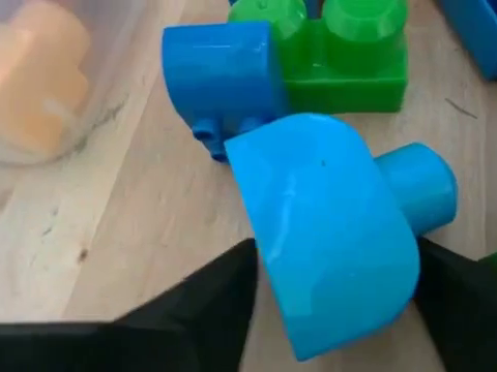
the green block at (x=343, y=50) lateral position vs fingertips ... right 0.5 cm
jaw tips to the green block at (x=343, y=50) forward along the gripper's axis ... 2.6 cm
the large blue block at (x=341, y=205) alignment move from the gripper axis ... right 0.1 cm, then up 2.1 cm
